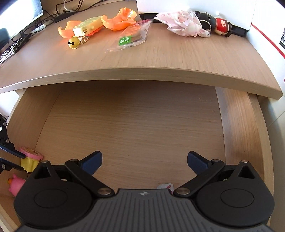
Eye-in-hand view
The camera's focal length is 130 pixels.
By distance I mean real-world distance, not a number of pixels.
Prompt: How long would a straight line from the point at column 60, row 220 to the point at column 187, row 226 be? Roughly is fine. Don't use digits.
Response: Two inches.

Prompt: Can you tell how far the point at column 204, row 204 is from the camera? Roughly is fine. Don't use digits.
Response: Two inches.

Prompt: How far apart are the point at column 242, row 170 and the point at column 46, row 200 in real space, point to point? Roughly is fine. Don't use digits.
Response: Four inches.

